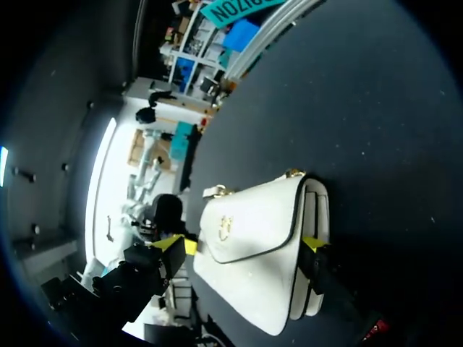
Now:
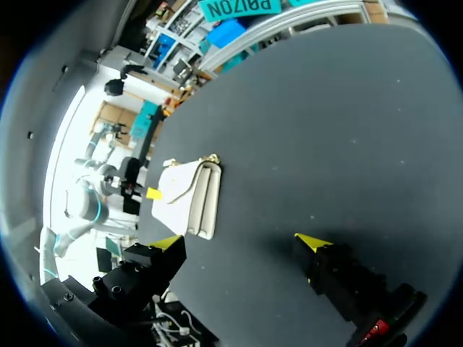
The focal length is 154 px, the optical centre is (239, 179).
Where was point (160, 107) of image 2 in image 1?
[195, 126]
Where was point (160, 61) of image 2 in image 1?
[186, 83]
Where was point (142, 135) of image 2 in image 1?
[182, 157]
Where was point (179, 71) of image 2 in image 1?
[207, 89]
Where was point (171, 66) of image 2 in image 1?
[197, 87]
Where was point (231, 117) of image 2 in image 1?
[275, 107]
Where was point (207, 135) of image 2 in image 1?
[250, 137]
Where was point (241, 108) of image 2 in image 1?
[285, 94]
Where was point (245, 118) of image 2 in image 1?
[295, 102]
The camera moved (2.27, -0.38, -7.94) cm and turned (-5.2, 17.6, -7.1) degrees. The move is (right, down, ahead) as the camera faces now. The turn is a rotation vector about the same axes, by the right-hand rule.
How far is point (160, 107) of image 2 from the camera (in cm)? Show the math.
In image 1: (195, 126)
Lens distortion: too large to triangulate
Estimated depth ~ 127.7 cm
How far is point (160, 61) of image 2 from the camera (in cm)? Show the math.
In image 1: (186, 83)
Lens distortion: too large to triangulate
Estimated depth ~ 219.3 cm
